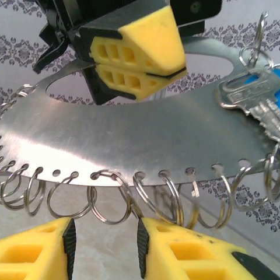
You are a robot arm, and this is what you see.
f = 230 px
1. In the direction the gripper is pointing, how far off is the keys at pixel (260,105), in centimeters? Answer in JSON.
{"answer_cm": 2.2}
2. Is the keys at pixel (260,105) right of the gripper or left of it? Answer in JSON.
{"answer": "right"}
